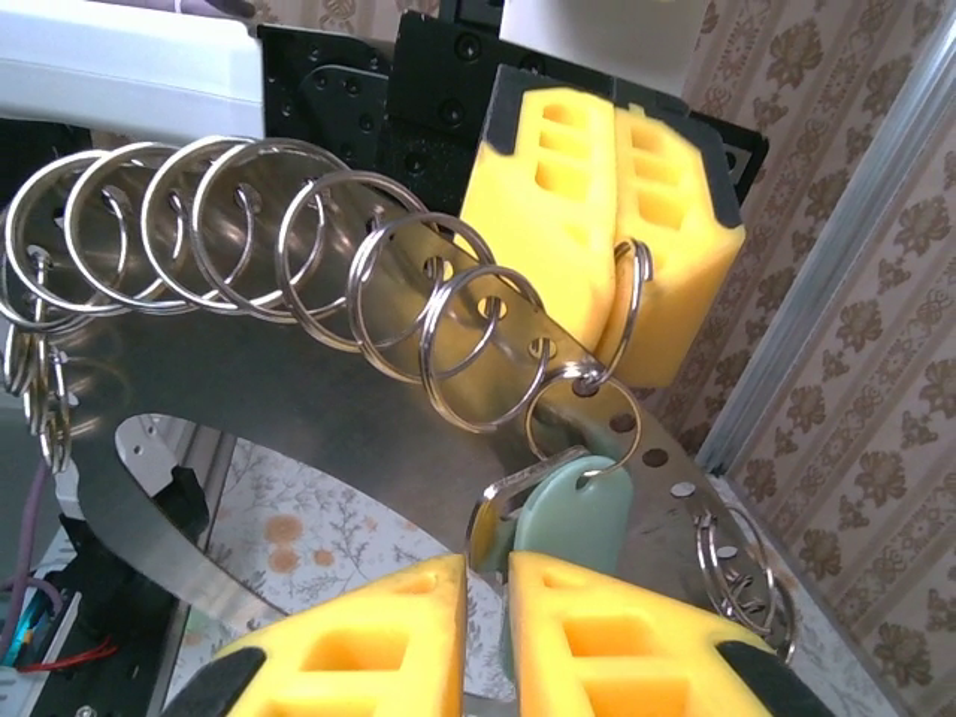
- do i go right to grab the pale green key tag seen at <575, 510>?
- yes
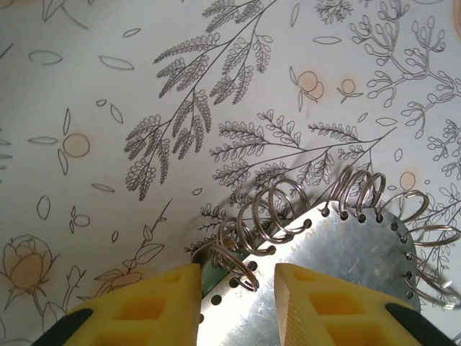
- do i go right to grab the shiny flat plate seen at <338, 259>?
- yes
